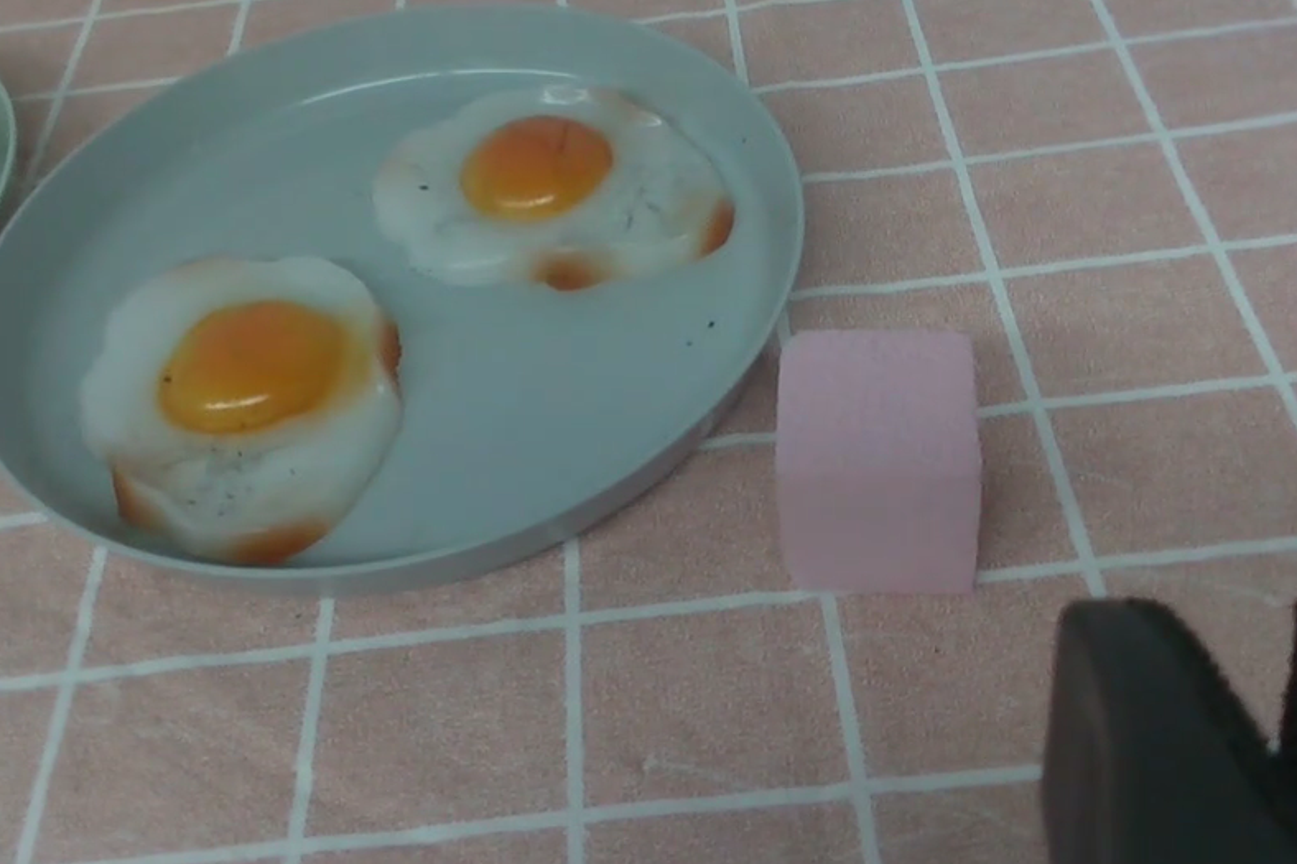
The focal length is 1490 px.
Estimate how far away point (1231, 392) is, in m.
0.30
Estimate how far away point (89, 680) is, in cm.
28.2
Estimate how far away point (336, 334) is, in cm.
32.8
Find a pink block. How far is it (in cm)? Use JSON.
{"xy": [879, 464], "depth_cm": 25.0}
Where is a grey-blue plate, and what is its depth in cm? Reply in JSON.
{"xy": [565, 385], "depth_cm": 31.7}
